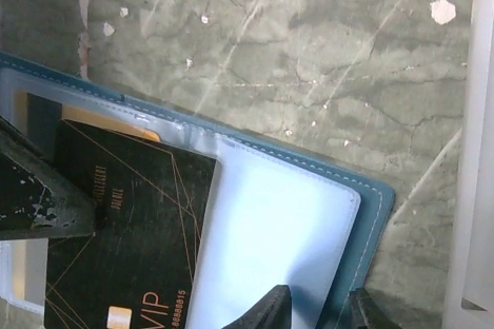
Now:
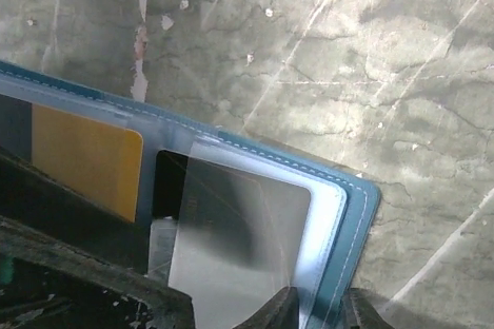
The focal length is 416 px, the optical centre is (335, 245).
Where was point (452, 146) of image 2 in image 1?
[380, 141]
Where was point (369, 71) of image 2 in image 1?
[300, 73]
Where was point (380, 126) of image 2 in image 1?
[314, 124]
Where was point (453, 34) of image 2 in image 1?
[374, 38]
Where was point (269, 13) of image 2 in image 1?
[204, 20]
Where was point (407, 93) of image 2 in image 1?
[336, 93]
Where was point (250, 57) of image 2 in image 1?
[189, 62]
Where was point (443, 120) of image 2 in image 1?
[371, 118]
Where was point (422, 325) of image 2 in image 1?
hidden
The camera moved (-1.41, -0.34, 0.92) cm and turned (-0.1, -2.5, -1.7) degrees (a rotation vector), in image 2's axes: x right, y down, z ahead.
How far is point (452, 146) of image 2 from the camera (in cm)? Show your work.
Match in image 1: (380, 141)
Lens distortion: small
Corrected for the turn = (380, 141) rotated by (0.1, 2.5, 1.7) degrees = (402, 141)
Parallax in x = 402 - 452 = -50 px
Pixels from centre = 402 - 335 = 67 px
Depth = (focal length * move right - pixels from centre * move ahead) / parallax = (416 * (-1.41) - 67 * 0.92) / (-50) = (-586.56 - 61.64) / (-50) = -648.2 / (-50) = 13.0 cm
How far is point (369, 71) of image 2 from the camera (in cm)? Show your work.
Match in image 1: (300, 73)
Lens distortion: small
Corrected for the turn = (300, 73) rotated by (0.1, 2.5, 1.7) degrees = (323, 72)
Parallax in x = 323 - 369 = -46 px
Pixels from centre = 323 - 335 = -12 px
Depth = (focal length * move right - pixels from centre * move ahead) / parallax = (416 * (-1.41) - (-12) * 0.92) / (-46) = (-586.56 - (-11.04)) / (-46) = -575.52 / (-46) = 12.5 cm
